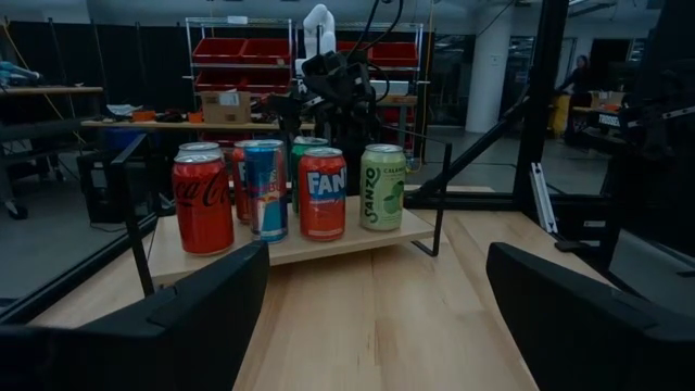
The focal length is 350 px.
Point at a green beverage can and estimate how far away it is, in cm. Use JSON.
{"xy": [305, 142], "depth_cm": 54.4}
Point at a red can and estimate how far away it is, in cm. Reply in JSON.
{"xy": [321, 163], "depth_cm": 46.2}
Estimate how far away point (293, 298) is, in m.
0.45
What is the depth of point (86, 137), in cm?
338.0
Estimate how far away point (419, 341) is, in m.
0.37
